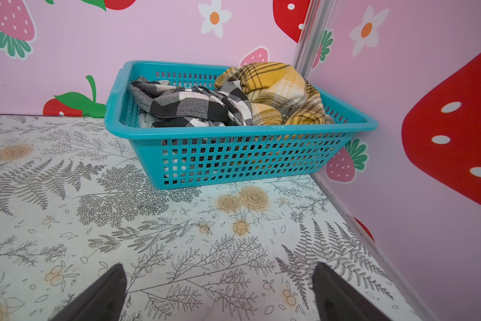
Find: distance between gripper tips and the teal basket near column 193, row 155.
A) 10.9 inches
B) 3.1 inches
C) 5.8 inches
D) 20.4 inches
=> C)
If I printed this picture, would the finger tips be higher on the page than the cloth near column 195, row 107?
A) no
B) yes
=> A)
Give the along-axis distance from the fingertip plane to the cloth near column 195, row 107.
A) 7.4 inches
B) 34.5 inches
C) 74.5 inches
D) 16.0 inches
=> A)
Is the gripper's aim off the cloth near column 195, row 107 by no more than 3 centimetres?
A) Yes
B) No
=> B)
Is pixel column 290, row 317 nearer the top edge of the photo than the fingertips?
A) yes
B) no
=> B)
